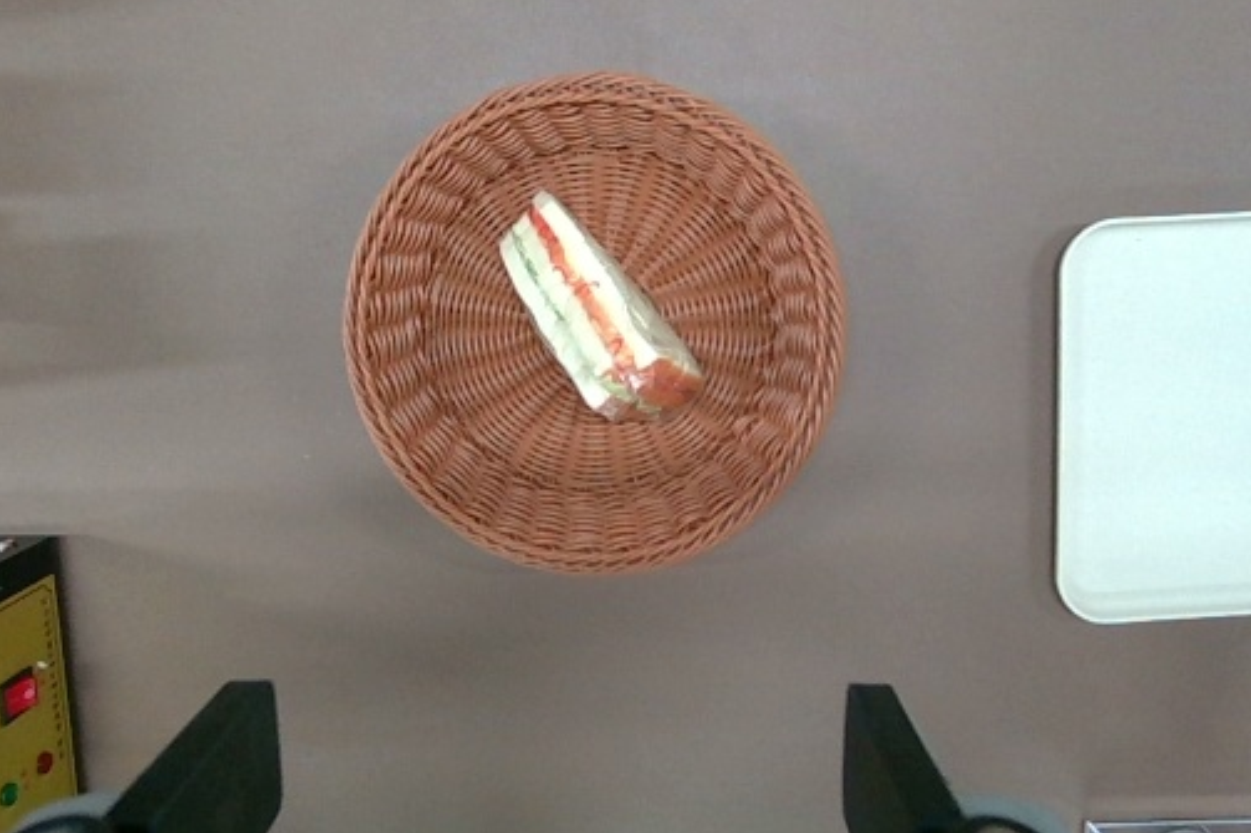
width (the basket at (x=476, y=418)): 28.9 cm.
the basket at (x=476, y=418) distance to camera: 61.5 cm.
